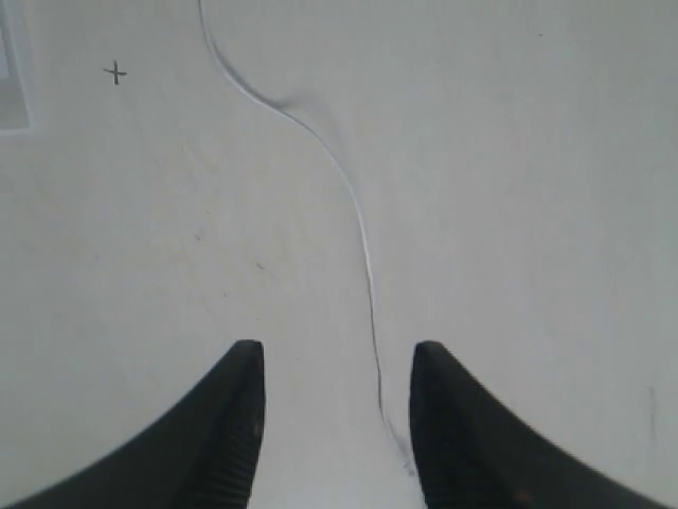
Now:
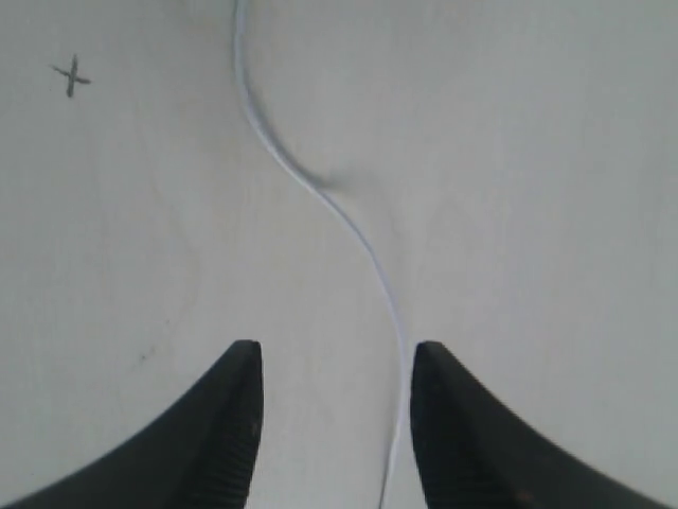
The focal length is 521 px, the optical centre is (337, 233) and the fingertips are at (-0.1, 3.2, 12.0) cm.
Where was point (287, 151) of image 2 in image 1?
[251, 87]
